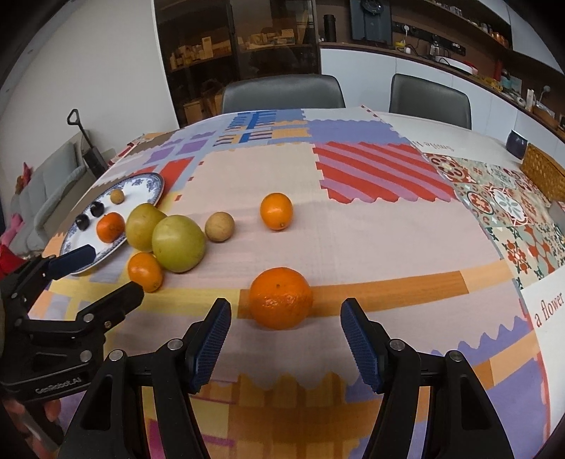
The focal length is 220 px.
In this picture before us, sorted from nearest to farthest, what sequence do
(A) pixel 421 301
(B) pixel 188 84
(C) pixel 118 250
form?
(A) pixel 421 301
(C) pixel 118 250
(B) pixel 188 84

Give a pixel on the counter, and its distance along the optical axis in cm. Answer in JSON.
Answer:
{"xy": [405, 247], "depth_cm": 17.7}

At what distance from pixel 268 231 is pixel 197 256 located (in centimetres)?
7.0

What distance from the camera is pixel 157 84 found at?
1.049 m

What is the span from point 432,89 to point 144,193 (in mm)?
954

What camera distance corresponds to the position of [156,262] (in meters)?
0.161

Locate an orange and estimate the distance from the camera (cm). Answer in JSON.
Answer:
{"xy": [280, 298], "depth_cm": 12.1}

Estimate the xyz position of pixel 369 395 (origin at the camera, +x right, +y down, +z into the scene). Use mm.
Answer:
(51, 93, 103)

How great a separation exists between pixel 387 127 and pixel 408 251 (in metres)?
0.371

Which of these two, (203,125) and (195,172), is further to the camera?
(203,125)

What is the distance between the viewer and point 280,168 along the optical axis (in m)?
0.284

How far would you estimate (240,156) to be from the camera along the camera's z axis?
327mm

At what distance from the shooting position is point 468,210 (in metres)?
0.203

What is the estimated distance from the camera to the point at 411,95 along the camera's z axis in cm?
56.6

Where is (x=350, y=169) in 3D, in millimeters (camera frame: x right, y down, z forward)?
(86, -99, 271)

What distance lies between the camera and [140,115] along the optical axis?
1204 millimetres

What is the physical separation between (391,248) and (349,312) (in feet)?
0.340

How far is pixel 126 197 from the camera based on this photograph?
0.946 ft

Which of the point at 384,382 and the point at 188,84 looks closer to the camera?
the point at 384,382
